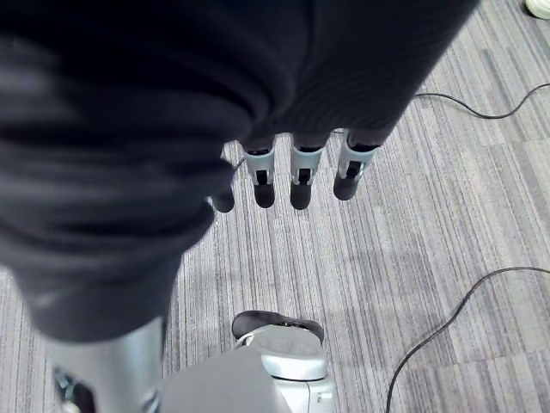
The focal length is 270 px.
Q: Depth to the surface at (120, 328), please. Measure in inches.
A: Roughly 3 in.
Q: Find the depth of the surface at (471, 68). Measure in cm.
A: 77 cm from the camera.
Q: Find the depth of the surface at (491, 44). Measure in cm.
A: The depth is 79 cm.
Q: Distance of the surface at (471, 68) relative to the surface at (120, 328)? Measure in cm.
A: Around 104 cm.
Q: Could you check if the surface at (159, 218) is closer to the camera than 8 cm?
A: Yep
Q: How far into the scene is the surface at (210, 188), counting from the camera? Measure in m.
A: It's 0.07 m away.
